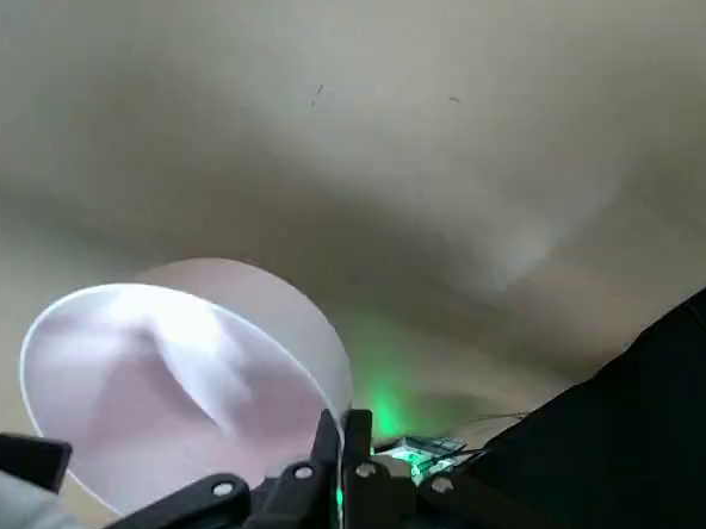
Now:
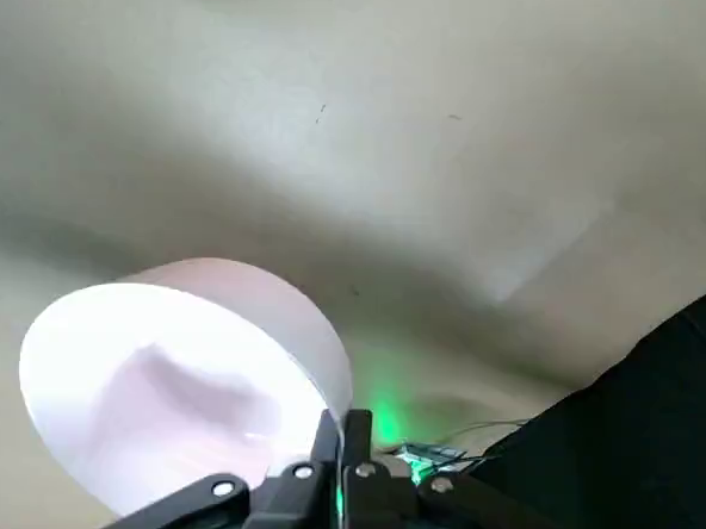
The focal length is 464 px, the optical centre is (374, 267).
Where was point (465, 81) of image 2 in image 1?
[467, 59]
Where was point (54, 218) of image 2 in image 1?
[44, 200]
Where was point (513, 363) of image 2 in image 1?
[514, 355]
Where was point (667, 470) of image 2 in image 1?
[670, 462]
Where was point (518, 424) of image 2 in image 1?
[518, 417]
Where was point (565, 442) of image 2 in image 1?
[567, 435]
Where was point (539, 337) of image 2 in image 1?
[541, 328]
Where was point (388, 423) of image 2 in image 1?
[387, 415]
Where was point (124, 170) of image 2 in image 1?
[116, 151]
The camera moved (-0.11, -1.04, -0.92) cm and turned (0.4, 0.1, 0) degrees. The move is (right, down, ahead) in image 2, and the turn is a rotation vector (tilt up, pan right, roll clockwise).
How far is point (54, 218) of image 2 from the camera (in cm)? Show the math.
Same point in image 1: (44, 200)
Lens distortion: small
With the camera's turn undone = (44, 200) rotated by (-0.4, -0.1, 0) degrees = (43, 203)
Parallax in y = 203 - 218 = -15 px
Pixels from centre = 203 - 267 = -64 px
Depth = (focal length * move down - pixels from centre * move ahead) / parallax = (464 * (-1.04) - (-64) * (-0.92)) / (-15) = (-482.56 - 58.88) / (-15) = -541.44 / (-15) = 36.1 cm
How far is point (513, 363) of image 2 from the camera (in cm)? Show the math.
Same point in image 1: (514, 355)
Lens distortion: small
With the camera's turn undone = (514, 355) rotated by (-0.4, -0.1, 0) degrees = (513, 358)
Parallax in y = 358 - 363 = -5 px, too small to triangulate
Depth ~ 67.0 cm
